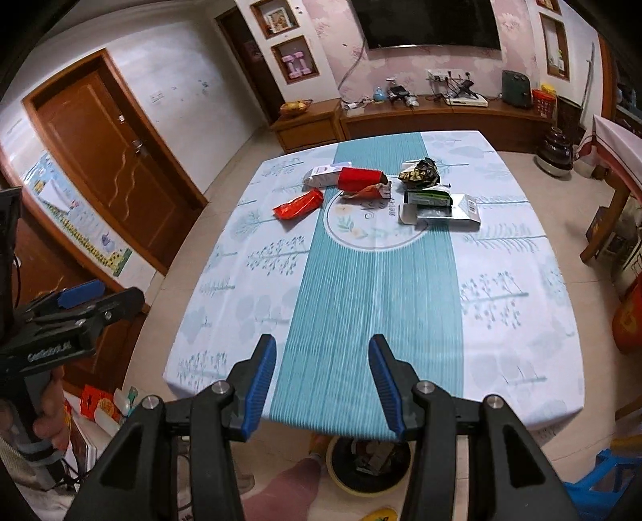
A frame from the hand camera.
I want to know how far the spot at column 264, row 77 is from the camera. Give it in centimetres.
246.5 centimetres
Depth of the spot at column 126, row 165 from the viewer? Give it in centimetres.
144.1 centimetres
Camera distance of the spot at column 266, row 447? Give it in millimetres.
806 millimetres
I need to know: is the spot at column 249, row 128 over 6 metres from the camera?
no
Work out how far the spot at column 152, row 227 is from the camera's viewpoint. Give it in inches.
69.8 inches
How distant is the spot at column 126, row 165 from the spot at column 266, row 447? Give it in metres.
2.270 metres
